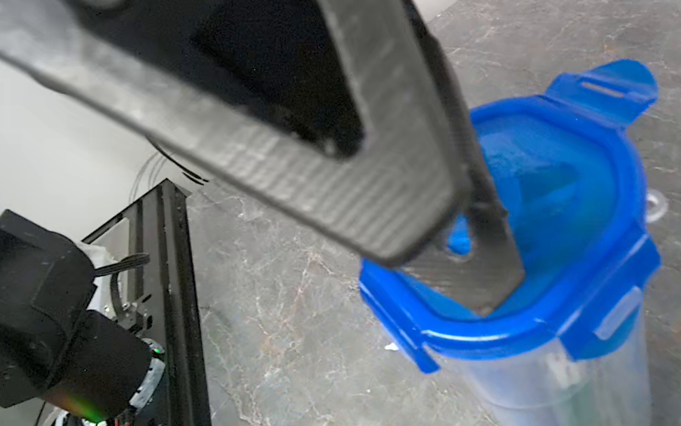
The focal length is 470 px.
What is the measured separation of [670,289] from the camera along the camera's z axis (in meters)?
0.225

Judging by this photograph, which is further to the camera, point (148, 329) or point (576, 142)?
point (148, 329)

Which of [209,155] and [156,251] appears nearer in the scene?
[209,155]

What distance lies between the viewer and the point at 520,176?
13.5 centimetres

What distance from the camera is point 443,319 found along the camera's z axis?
127 millimetres

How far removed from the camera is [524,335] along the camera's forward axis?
4.39 inches

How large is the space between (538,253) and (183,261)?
1.533 feet

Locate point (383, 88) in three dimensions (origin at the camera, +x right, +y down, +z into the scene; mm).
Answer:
(6, -16, 66)

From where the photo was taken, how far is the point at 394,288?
0.142 metres

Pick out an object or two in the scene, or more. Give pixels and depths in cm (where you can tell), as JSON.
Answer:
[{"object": "clear container", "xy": [621, 389]}, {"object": "toiletry kit", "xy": [569, 404], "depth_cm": 14.3}, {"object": "blue lid", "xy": [562, 200], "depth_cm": 12.2}]

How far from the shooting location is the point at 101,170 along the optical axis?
2.153 ft

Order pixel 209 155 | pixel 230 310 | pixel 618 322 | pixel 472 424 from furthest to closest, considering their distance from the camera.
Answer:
1. pixel 230 310
2. pixel 472 424
3. pixel 618 322
4. pixel 209 155

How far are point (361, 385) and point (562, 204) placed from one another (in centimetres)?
21.2

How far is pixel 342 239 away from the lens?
0.067m

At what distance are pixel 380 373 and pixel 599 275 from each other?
21.0cm

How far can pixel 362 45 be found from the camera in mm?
68

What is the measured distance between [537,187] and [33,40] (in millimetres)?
113

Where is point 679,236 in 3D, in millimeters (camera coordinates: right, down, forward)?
(197, 12, 240)
